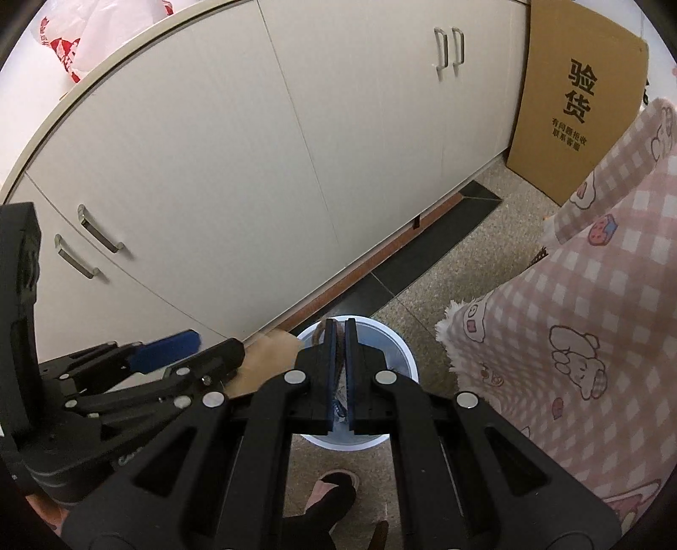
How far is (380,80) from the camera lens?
385mm

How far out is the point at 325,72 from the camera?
32.4cm

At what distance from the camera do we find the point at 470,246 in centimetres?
78.4

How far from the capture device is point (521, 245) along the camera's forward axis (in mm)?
744

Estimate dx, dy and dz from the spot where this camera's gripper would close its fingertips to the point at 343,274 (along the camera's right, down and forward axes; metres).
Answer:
(0.009, 0.004, 0.629)

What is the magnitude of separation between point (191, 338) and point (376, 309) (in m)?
0.626

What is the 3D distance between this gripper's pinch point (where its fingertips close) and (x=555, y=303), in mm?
147

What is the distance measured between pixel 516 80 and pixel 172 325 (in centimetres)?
126.5

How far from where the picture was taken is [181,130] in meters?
0.263

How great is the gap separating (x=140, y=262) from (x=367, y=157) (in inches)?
18.58

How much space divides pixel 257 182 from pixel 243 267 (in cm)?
18.5

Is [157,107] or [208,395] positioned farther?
[157,107]

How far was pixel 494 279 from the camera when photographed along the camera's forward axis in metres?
0.708

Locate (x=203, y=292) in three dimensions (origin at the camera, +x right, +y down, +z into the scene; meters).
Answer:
(-0.277, 0.066, 0.473)

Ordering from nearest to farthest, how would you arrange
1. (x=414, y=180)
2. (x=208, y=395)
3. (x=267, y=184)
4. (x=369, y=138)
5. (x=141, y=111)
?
(x=208, y=395)
(x=141, y=111)
(x=267, y=184)
(x=369, y=138)
(x=414, y=180)

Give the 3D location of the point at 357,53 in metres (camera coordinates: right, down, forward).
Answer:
(0.028, -0.334, 0.323)

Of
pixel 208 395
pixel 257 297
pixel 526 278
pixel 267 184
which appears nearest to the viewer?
pixel 208 395

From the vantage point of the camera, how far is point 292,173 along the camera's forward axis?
16.78 inches

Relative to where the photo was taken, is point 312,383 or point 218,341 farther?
point 218,341

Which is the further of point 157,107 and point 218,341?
point 218,341

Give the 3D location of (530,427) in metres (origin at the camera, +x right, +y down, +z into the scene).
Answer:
(0.213, 0.188, 0.187)

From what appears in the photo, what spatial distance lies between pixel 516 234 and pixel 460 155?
343 millimetres

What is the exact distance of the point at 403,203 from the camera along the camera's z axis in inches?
27.47

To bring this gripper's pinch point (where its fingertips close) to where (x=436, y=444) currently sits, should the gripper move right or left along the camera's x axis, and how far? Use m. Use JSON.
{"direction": "right", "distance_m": 0.022}

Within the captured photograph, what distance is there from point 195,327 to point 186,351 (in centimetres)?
44.2

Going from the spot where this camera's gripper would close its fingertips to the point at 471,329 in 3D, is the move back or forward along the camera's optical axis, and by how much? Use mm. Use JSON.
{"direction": "forward", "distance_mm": 140}

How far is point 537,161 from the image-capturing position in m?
0.778
